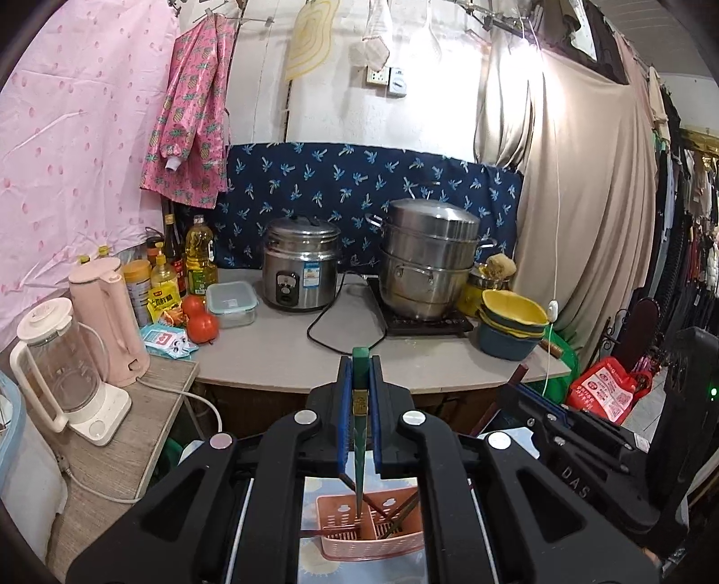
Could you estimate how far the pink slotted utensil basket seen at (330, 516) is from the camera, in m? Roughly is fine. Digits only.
0.27

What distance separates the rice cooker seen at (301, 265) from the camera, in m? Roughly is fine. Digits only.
0.76

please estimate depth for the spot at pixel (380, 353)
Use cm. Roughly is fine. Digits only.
70

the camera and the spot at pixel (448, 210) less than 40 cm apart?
No

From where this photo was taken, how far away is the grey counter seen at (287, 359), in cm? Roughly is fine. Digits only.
63

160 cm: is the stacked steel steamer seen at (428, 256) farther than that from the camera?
No

